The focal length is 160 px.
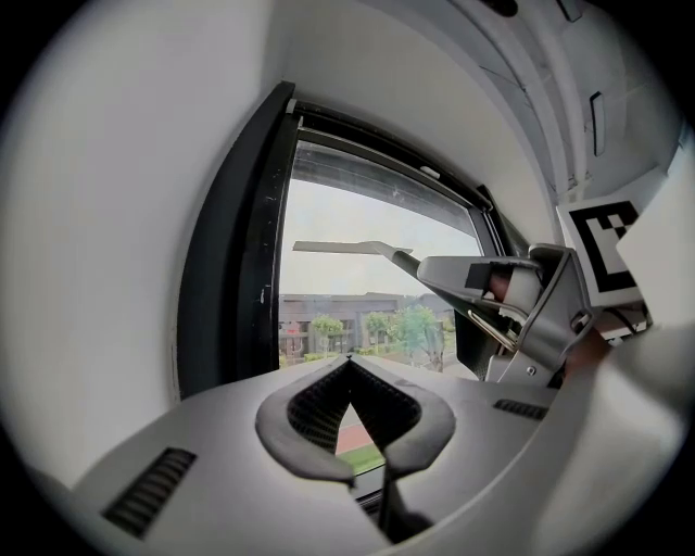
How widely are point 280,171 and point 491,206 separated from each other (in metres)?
0.822

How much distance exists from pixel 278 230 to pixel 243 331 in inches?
4.43

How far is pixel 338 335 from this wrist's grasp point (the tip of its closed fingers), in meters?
0.206

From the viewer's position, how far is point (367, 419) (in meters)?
0.082

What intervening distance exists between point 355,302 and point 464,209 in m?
0.701

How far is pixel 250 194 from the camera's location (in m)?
0.158

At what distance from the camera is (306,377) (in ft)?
0.250

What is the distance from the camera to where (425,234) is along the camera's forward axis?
47.2cm

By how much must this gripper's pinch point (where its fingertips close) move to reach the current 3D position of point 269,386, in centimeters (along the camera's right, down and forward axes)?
(-4.5, -0.1, -4.5)

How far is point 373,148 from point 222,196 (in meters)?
0.358

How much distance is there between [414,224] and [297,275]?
37.2 cm

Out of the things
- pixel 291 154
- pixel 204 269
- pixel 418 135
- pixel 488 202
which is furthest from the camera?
pixel 488 202

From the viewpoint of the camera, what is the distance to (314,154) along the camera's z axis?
0.362 metres

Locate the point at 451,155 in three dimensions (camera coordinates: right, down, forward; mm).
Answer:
(386, -456, 471)

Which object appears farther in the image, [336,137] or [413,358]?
[413,358]

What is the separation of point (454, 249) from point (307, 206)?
19.84 inches

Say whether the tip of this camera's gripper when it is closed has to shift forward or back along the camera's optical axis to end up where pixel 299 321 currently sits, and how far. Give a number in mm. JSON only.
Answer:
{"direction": "forward", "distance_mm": 170}

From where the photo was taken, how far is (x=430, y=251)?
0.465 m

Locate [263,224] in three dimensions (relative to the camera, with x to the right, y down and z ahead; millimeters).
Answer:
(-94, -59, 165)

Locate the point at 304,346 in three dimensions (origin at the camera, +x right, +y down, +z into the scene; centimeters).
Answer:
(-7.9, 12.6, 27.6)

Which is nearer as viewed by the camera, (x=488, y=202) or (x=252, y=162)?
(x=252, y=162)

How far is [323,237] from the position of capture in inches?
13.16

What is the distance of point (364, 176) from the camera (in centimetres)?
42.0

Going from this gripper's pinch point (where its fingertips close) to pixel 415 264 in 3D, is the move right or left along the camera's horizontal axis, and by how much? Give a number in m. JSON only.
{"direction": "right", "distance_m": 0.068}

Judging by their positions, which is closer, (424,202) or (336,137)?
(336,137)

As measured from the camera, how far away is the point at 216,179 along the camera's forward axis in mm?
127

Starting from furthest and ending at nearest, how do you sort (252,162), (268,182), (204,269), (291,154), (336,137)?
1. (336,137)
2. (291,154)
3. (268,182)
4. (252,162)
5. (204,269)
